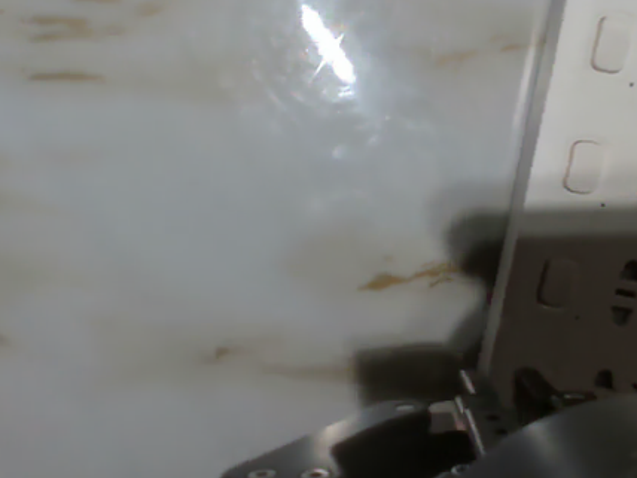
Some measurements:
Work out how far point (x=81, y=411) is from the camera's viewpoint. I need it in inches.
11.8 in
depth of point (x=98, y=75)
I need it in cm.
27.2 cm
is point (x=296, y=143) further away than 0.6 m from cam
no
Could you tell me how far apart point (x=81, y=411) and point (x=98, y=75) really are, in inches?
5.5 in
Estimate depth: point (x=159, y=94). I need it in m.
0.271 m
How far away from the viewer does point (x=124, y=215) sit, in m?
0.281 m
